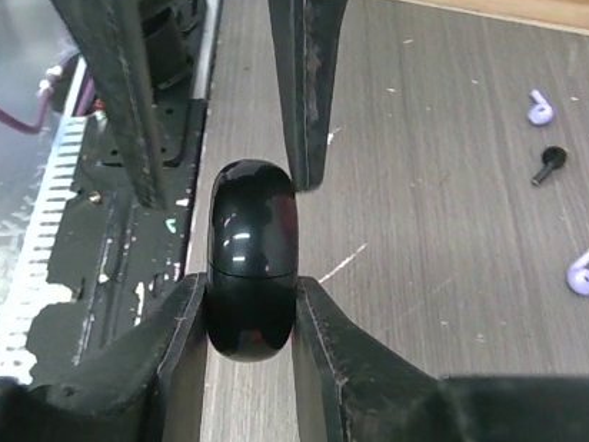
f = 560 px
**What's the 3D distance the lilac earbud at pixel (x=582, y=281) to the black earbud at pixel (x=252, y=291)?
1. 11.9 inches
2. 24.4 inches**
1

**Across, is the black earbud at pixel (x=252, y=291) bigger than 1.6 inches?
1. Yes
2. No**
2

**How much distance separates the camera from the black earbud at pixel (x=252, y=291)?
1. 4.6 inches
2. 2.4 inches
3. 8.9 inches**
1

